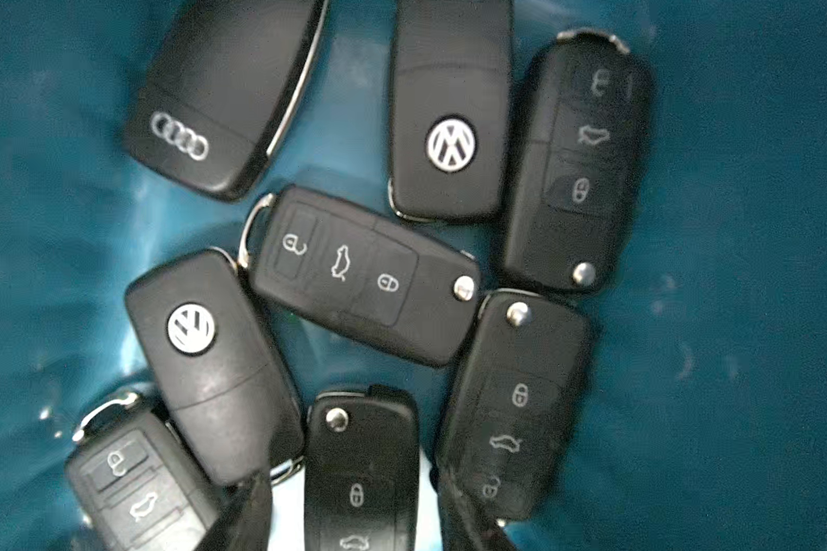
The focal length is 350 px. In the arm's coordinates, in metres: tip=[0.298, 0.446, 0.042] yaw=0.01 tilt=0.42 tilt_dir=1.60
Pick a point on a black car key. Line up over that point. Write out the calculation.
Black car key: at (361, 476)
Spot straight below the gripper: (370, 486)
Error right in the picture ≈ -0.002 m
Error up in the picture ≈ 0.003 m
Picture right, in the arm's axes = (cos(yaw), sin(yaw)) = (cos(0.01), sin(0.01)) = (1.000, 0.010)
Picture up, in the arm's axes = (-sin(yaw), cos(yaw)) = (-0.010, 1.000)
Move = error right × picture right + error up × picture up = -0.002 × (1.000, 0.010) + 0.003 × (-0.010, 1.000) = (-0.002, 0.003) m
Goal = tip + move = (0.298, 0.446) + (-0.002, 0.003) = (0.296, 0.449) m
Distance to move = √((-0.002)² + 0.003²) = 0.004 m
Already lined up (within 0.02 m)? 0.004 < 0.02, so yes
